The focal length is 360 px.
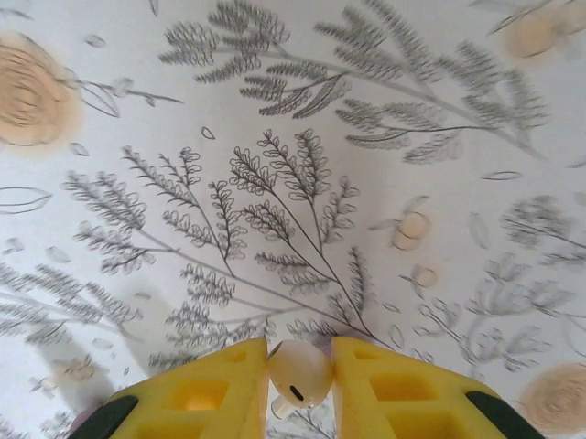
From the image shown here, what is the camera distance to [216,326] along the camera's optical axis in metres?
0.127

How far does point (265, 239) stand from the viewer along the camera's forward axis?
0.114m

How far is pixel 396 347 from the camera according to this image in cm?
13.2

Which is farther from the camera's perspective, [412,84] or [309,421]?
[309,421]

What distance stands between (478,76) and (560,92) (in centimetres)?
2.5

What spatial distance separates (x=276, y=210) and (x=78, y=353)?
0.304 ft

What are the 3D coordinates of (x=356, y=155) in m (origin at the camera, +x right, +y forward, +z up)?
(0.018, 0.105, 0.019)

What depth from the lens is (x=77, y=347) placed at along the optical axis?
0.129 metres

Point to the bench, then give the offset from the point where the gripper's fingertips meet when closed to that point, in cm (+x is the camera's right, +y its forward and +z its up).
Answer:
(275, 137), offset (-0.7, 0.9, 5.9)

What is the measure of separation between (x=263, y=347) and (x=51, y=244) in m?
0.080

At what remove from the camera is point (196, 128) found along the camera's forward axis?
3.97 inches

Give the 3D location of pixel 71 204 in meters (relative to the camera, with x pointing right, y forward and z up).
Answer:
(-0.069, 0.109, 0.005)

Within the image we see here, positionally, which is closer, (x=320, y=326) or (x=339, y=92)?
(x=339, y=92)

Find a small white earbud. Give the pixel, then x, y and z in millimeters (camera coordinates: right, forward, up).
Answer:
(298, 370), at (1, 88, -38)

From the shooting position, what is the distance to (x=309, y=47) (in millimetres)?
94

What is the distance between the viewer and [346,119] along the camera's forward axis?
10.1 centimetres

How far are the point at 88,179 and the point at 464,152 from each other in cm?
11.2

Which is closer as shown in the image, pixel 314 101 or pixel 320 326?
pixel 314 101

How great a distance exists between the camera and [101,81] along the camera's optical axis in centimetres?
9.6
